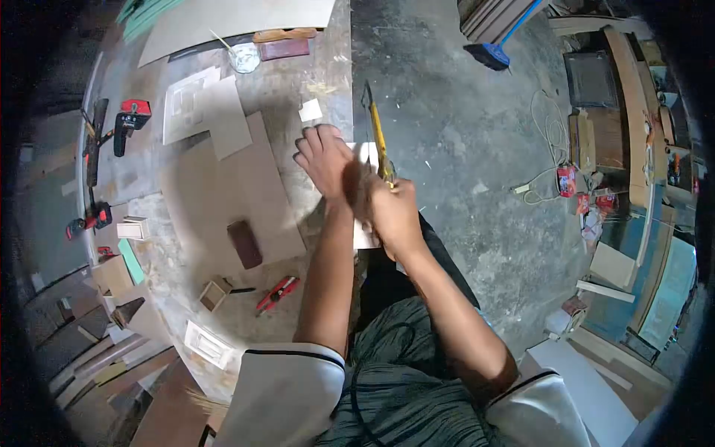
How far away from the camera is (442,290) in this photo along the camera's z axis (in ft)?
0.813

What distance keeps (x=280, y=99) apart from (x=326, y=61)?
12.2 centimetres

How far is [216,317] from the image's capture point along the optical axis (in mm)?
498

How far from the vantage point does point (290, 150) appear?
41.1 cm

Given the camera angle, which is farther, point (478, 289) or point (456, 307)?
point (478, 289)

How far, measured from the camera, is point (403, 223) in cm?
26.4

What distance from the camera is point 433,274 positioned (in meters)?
0.252

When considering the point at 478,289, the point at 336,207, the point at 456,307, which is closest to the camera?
the point at 456,307

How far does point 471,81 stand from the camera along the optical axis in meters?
1.117

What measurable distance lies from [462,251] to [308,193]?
49.01 inches

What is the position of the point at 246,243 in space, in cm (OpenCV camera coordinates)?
(-24.4, 2.7, 43.5)

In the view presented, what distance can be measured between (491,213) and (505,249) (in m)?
0.302

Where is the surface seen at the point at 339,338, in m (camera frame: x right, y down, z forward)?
(-0.027, 0.124, 0.244)

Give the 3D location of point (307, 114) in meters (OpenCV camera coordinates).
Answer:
(-0.107, -0.225, 0.394)

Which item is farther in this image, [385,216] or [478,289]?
[478,289]

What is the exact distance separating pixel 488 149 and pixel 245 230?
1.396 m

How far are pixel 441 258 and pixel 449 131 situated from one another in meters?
0.886

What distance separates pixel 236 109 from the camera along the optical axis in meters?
0.366

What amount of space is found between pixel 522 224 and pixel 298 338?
1.704 m

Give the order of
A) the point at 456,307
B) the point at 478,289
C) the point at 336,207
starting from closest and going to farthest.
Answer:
1. the point at 456,307
2. the point at 336,207
3. the point at 478,289

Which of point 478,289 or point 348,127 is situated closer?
point 348,127

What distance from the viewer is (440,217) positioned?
4.367 feet

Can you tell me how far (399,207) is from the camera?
0.270 m
